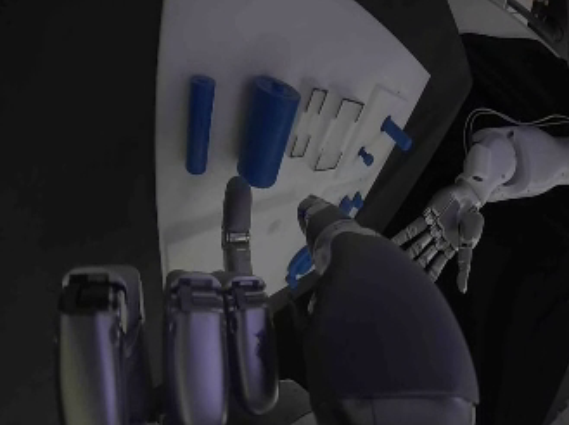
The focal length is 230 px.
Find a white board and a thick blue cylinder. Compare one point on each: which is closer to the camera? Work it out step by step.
White board: at (239, 7), depth ≈ 9.2 cm
Thick blue cylinder: at (274, 109), depth ≈ 11.4 cm
Compare the depths: 9.2 < 11.4
Closer: white board
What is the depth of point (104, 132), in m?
0.09
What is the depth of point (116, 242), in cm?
13.8
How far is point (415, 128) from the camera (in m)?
0.37
